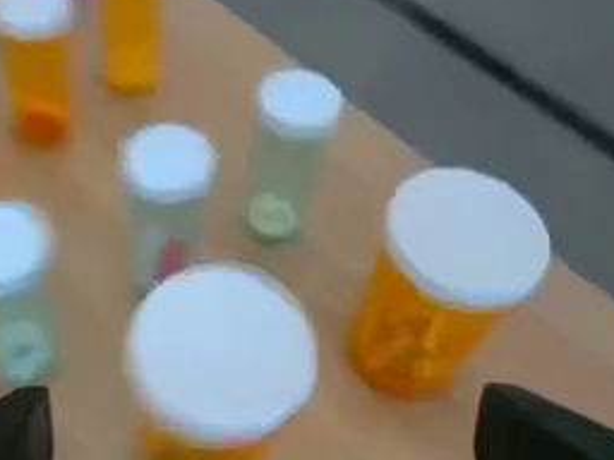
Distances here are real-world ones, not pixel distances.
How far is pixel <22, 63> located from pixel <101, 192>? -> About 0.055 m.
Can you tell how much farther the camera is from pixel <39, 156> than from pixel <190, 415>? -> 0.121 m farther.
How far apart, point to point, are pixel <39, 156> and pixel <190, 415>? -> approx 0.160 m
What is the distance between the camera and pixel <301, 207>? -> Close to 0.279 m.
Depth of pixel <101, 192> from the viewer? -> Approximately 0.288 m.
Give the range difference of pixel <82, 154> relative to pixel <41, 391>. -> Approximately 0.200 m.
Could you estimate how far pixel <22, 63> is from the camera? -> It's roughly 0.265 m from the lens.
